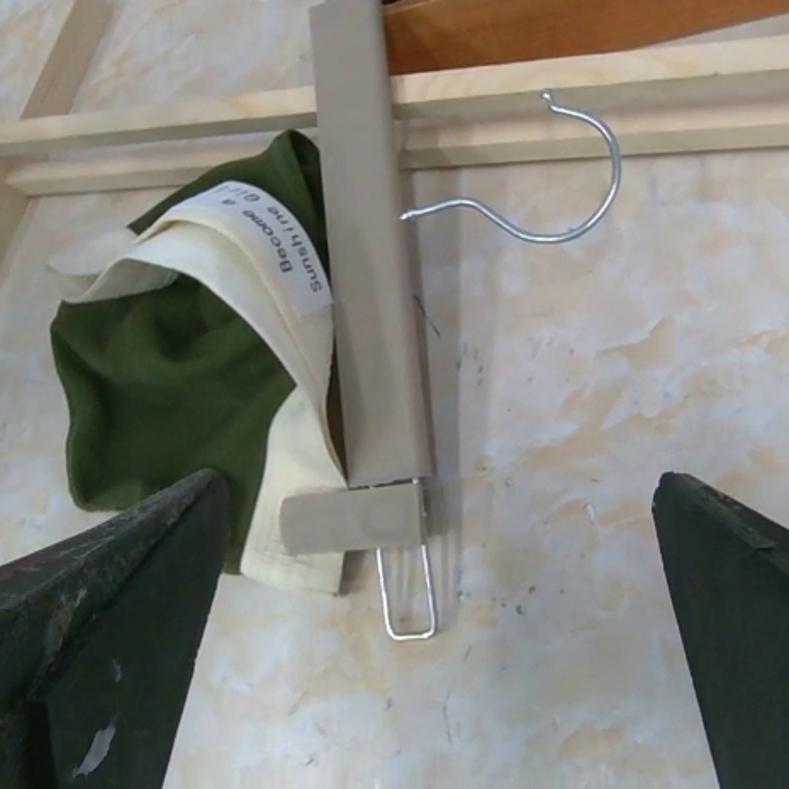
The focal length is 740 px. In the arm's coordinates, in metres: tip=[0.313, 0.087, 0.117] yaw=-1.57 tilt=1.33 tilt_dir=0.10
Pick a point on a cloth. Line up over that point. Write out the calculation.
Cloth: pixel (189, 330)
Going straight down, the gripper lands at: (569, 581)
Error right in the image ≈ -0.133 m
Error up in the image ≈ 0.096 m
Image right, in the arm's axes = (cos(yaw), sin(yaw)) = (cos(-1.57), sin(-1.57)) = (0.001, -1.000)
Image up, in the arm's axes = (-sin(yaw), cos(yaw)) = (1.000, 0.001)
Move = error right * image right + error up * image up = -0.133 * (0.001, -1.000) + 0.096 * (1.000, 0.001) = (0.096, 0.133) m
New position = tip + move = (0.313, 0.087) + (0.096, 0.133) = (0.409, 0.220) m
Distance to move = sqrt(0.096^2 + 0.133^2) = 0.164 m
Lined up before moving (within 0.02 m)? 0.164 >= 0.02, so no
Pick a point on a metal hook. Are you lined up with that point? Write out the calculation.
Metal hook: pixel (509, 228)
Going straight down, the gripper lands at: (569, 581)
Error right in the image ≈ -0.014 m
Error up in the image ≈ 0.139 m
Image right, in the arm's axes = (cos(yaw), sin(yaw)) = (cos(-1.57), sin(-1.57)) = (0.001, -1.000)
Image up, in the arm's axes = (-sin(yaw), cos(yaw)) = (1.000, 0.001)
Move = error right * image right + error up * image up = -0.014 * (0.001, -1.000) + 0.139 * (1.000, 0.001) = (0.139, 0.014) m
New position = tip + move = (0.313, 0.087) + (0.139, 0.014) = (0.452, 0.101) m
Distance to move = sqrt(0.139^2 + 0.014^2) = 0.140 m
Lined up (within 0.02 m)? 0.140 >= 0.02, so no
